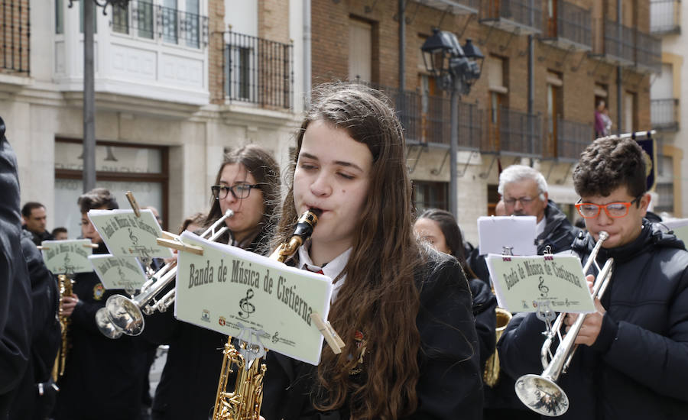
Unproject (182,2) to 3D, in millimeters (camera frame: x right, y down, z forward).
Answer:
(-2821, -3621, 14125)

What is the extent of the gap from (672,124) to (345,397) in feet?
108

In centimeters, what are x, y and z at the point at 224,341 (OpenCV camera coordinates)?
(-52, 57, 351)

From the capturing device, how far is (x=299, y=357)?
188 cm

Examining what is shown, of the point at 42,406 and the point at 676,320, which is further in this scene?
the point at 42,406

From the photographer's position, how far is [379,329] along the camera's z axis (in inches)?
85.9

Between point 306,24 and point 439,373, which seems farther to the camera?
point 306,24

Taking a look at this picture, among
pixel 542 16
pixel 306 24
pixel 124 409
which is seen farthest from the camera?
pixel 542 16

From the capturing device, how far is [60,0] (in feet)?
41.3

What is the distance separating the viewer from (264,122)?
15.5 m

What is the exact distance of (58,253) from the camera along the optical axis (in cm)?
568

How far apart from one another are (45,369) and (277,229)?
2.24 meters

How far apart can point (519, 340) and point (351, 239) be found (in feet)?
4.07

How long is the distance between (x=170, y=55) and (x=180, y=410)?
36.0ft

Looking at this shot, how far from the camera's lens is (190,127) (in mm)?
14445

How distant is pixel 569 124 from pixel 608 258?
22349 millimetres

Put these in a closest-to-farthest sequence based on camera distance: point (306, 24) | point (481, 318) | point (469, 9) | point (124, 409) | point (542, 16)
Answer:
1. point (481, 318)
2. point (124, 409)
3. point (306, 24)
4. point (469, 9)
5. point (542, 16)

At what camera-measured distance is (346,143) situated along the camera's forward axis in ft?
7.59

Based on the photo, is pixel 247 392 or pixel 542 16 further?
pixel 542 16

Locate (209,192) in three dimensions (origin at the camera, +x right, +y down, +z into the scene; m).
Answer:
(-2.50, -0.32, 14.99)

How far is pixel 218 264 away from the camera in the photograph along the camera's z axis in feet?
6.36

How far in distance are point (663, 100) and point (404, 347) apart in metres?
32.9

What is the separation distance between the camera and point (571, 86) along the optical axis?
2531cm
